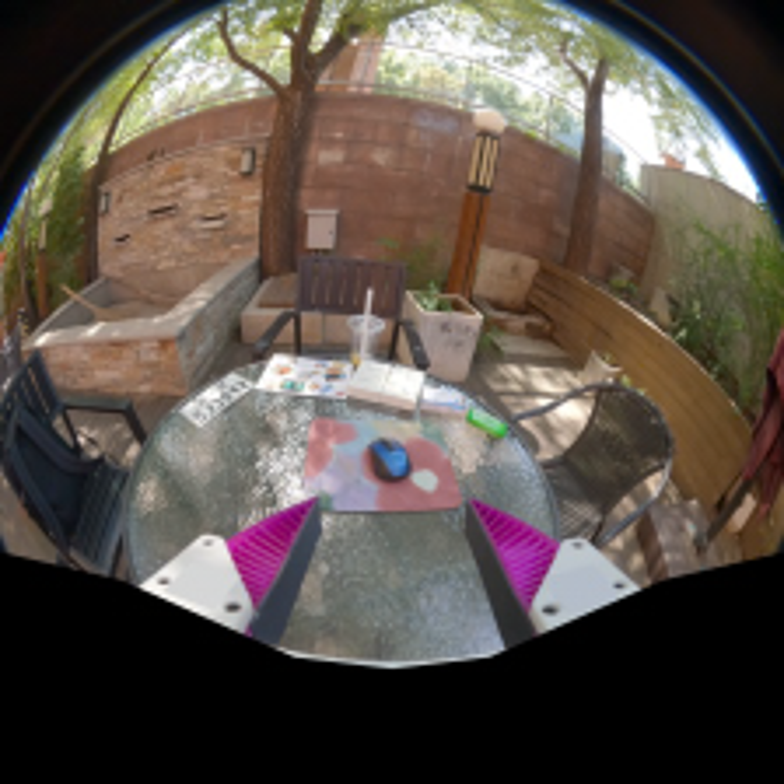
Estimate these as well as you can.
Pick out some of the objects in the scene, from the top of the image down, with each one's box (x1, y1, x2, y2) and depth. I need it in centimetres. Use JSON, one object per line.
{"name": "wooden lamp post", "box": [444, 108, 508, 298], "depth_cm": 205.0}
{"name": "black metal chair", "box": [252, 256, 430, 371], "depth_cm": 125.5}
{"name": "white planter box", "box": [399, 290, 483, 382], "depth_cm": 193.2}
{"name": "clear plastic cup", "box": [346, 315, 385, 368], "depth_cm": 70.2}
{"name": "white planter box", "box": [581, 350, 623, 385], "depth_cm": 223.5}
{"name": "open book", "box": [346, 360, 427, 410], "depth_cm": 67.4}
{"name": "black metal chair", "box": [511, 385, 676, 550], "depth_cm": 83.4}
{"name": "green plastic object", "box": [466, 406, 508, 438], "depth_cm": 62.6}
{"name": "floral mouse pad", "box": [304, 416, 462, 511], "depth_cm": 49.1}
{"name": "blue computer mouse", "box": [368, 438, 410, 483], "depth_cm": 48.3}

